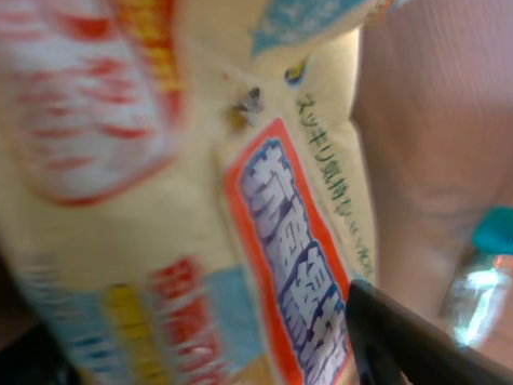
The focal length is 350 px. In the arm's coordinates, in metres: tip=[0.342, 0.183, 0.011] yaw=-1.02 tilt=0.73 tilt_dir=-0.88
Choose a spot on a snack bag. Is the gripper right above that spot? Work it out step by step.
Snack bag: at (149, 197)
Spot straight below the gripper: (208, 317)
Error right in the image ≈ -0.022 m
Error up in the image ≈ 0.043 m
Image right, in the arm's axes = (cos(yaw), sin(yaw)) = (cos(-1.02), sin(-1.02)) = (0.523, -0.852)
Image up, in the arm's axes = (-sin(yaw), cos(yaw)) = (0.852, 0.523)
Move = error right · image right + error up · image up = -0.022 · (0.523, -0.852) + 0.043 · (0.852, 0.523) = (0.025, 0.041) m
New position = tip + move = (0.342, 0.183) + (0.025, 0.041) = (0.367, 0.224) m
Distance to move = √(0.025² + 0.041²) = 0.048 m
Lined up (within 0.02 m)? 0.048 ≥ 0.02, so no
